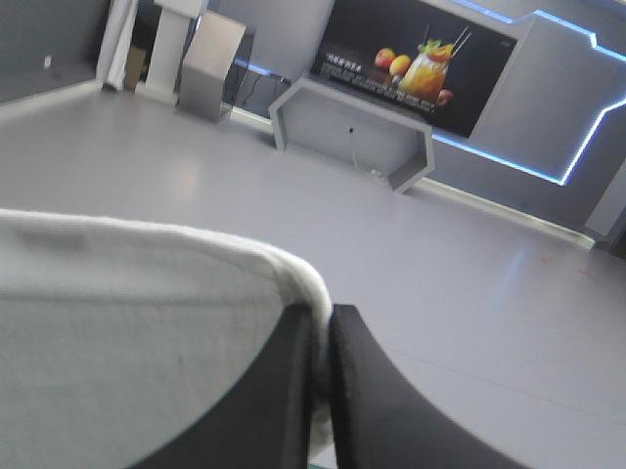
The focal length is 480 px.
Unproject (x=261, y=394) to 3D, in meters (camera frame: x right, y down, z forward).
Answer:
(-0.008, 0.030, 0.079)

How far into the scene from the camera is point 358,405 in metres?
0.07

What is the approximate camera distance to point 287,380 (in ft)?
0.27

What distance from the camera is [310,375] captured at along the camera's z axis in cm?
10.2

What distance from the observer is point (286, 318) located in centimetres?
10.9

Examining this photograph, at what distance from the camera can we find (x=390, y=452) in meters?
0.06

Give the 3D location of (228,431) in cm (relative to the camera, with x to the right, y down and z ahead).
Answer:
(-1.2, 3.1, 6.8)

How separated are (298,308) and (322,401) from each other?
23 millimetres

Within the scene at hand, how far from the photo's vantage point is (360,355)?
9.2 cm

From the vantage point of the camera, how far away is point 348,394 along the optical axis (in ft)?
0.26

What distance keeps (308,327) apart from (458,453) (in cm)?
4.7

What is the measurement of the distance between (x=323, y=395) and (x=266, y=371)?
35 millimetres

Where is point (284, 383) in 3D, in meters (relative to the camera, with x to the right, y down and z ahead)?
(-0.005, 0.029, 0.082)

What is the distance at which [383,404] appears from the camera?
0.08m

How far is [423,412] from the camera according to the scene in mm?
74
